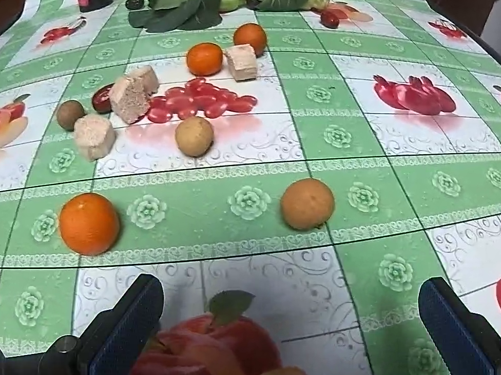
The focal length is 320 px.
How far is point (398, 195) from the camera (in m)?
0.192
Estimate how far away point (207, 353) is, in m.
0.122
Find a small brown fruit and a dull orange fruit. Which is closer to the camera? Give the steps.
Small brown fruit: pixel (307, 204), depth ≈ 15.4 cm
Dull orange fruit: pixel (249, 33), depth ≈ 24.8 cm
Compare the depths: 15.4 < 24.8
Closer: small brown fruit
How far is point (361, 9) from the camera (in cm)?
40.7
